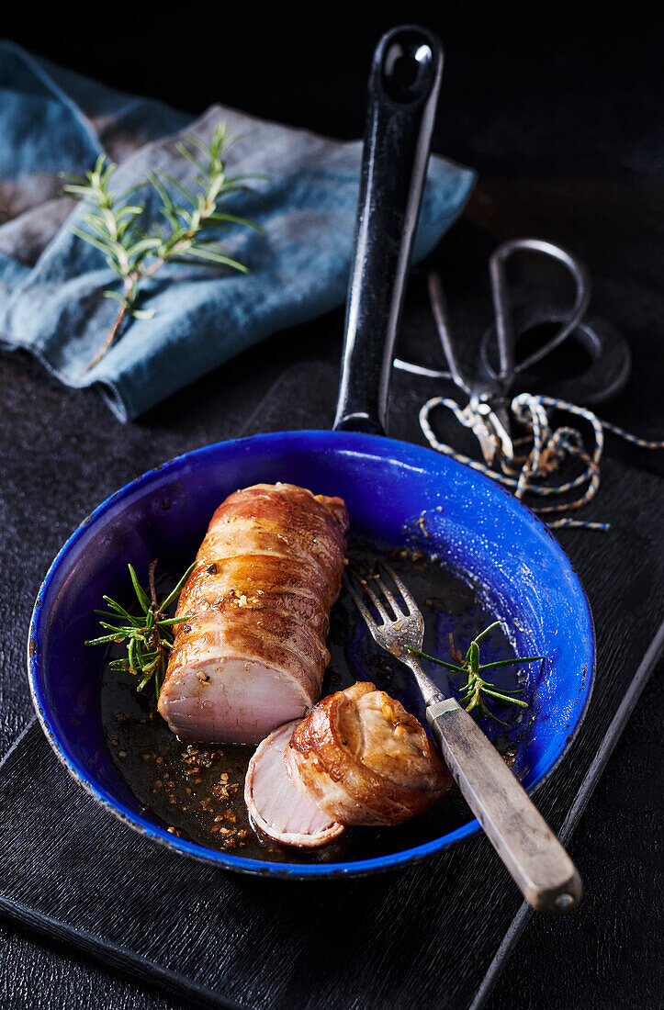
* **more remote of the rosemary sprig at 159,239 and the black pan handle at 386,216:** the rosemary sprig
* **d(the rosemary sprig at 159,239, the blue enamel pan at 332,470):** 21.3 cm
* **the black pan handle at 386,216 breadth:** 2.9 cm
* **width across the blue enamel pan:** 20.5 cm
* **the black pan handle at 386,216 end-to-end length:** 20.3 cm
